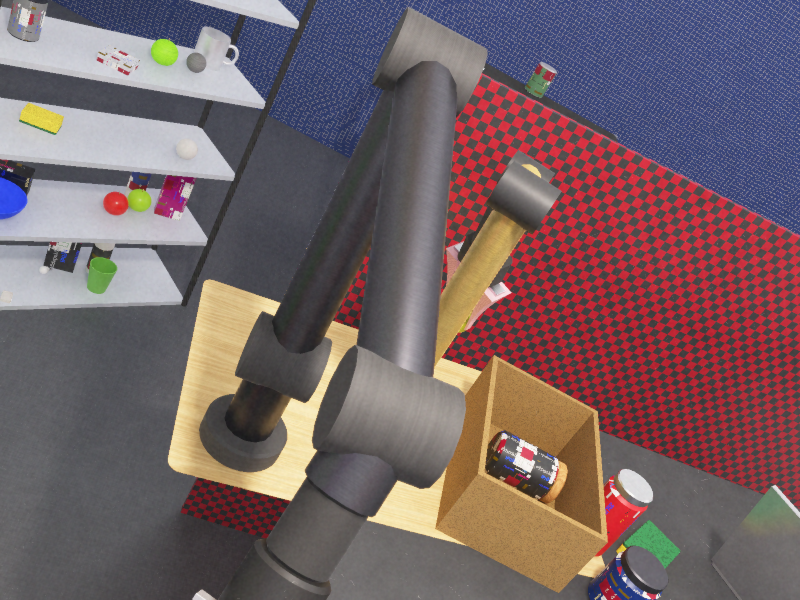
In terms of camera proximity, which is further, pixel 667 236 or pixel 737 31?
pixel 737 31

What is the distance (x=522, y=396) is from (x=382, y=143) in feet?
2.040

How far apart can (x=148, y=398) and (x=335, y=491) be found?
188.9 centimetres

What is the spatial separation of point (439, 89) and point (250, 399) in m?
0.448

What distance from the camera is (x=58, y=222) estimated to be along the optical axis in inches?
91.51

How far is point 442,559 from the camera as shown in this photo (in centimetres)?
105.9

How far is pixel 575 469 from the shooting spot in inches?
49.39

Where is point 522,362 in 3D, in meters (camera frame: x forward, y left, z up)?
(1.820, -0.283, -0.144)

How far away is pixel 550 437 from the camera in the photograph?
1345 mm

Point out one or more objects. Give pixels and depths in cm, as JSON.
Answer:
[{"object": "jar", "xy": [525, 467], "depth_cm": 119.9}]

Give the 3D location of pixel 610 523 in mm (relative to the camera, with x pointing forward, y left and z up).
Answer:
(1164, -311, -331)

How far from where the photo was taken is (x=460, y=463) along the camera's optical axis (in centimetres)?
114.8

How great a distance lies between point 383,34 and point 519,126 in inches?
110.40

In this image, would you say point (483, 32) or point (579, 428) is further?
point (483, 32)

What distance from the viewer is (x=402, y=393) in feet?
1.933

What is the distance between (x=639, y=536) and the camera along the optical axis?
1264 mm

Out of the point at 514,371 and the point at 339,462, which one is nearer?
the point at 339,462

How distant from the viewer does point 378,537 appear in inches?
40.80
